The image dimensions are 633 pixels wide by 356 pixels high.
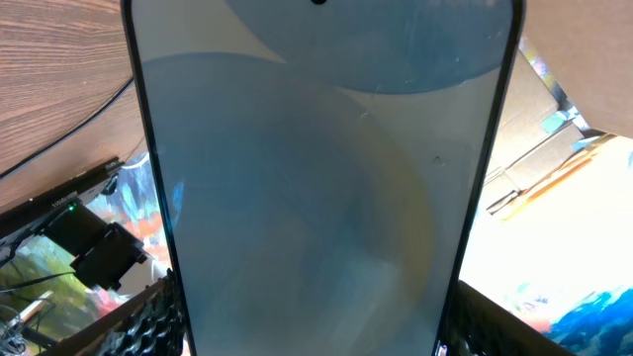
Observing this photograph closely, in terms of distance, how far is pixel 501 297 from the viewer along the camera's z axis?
3.759 ft

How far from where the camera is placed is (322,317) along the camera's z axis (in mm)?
88

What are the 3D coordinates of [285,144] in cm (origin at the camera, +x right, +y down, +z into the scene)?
(-0.7, -0.7, 7.1)

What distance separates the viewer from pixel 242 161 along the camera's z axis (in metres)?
0.073

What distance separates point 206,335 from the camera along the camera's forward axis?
3.56 inches

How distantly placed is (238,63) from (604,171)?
118.7 cm

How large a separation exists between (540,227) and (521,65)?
511mm

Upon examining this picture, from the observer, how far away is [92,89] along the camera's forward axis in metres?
0.342

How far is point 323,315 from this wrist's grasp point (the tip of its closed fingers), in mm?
9

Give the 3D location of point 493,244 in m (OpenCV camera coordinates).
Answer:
(0.581, 0.219, 1.058)

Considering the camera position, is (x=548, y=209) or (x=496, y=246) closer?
(x=548, y=209)

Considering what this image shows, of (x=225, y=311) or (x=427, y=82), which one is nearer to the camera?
(x=427, y=82)

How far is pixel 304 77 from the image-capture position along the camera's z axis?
66 mm

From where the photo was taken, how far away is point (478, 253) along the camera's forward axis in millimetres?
1082

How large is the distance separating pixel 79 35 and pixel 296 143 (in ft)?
0.961

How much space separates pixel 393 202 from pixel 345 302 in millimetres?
31

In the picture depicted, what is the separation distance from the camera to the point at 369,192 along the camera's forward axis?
74mm

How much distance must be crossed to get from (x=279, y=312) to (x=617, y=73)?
0.767 metres

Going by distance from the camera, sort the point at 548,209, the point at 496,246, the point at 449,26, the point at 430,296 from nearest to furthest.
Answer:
the point at 449,26
the point at 430,296
the point at 548,209
the point at 496,246

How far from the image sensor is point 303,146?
0.071 meters

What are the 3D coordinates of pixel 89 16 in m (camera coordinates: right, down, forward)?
(-0.183, -0.130, 0.255)

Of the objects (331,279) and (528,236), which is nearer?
(331,279)

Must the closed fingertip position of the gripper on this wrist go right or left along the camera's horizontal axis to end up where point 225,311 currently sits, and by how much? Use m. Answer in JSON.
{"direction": "left", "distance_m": 0.024}

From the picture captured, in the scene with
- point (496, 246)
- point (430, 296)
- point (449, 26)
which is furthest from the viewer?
point (496, 246)

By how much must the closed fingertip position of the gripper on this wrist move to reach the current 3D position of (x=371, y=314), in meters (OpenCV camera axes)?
(0.016, 0.003, -0.008)

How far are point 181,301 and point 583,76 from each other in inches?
34.25

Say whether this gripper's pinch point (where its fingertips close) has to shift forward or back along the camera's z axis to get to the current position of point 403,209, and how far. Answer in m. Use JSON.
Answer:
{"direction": "back", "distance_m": 0.020}
